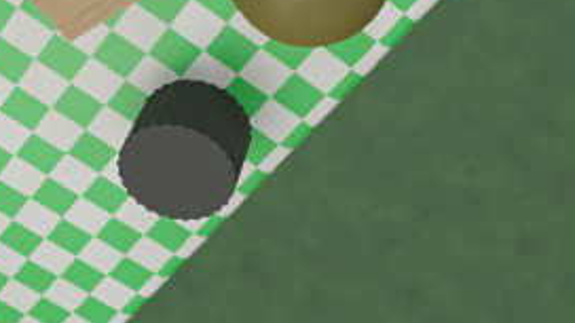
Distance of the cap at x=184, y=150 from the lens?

I'd estimate 28.2 cm.

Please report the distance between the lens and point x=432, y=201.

Roughly 127.3 cm.

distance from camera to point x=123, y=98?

About 30.4 cm.

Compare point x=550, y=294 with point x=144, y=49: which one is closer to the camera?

Point x=144, y=49, I think.

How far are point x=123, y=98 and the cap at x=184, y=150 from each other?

My estimate is 3.5 cm.

